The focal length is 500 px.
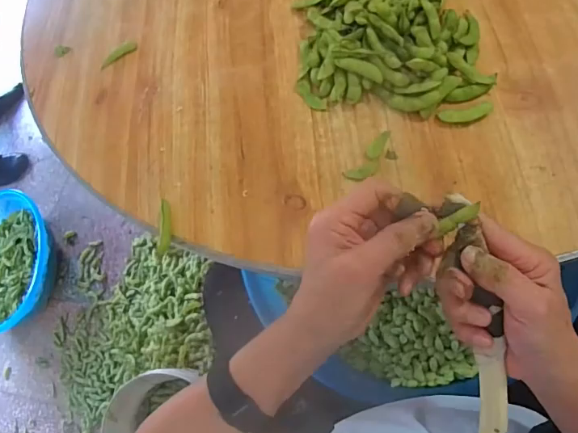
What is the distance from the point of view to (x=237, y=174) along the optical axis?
451 mm

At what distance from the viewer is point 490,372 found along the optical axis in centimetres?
31.9

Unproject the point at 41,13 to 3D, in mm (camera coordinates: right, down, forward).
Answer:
(-375, -295, 625)

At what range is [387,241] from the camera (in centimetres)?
31.3

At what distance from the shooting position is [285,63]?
1.570 feet

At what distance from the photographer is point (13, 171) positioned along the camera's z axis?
4.993ft

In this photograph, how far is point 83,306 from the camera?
4.358 feet

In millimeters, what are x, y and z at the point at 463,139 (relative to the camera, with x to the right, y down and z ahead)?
(150, -68, 409)

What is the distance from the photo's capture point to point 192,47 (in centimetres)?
51.9

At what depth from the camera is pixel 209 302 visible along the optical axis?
70.9cm

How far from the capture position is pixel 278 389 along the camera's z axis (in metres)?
0.339

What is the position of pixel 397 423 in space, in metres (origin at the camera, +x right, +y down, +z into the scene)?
(0.091, 0.183, 0.404)
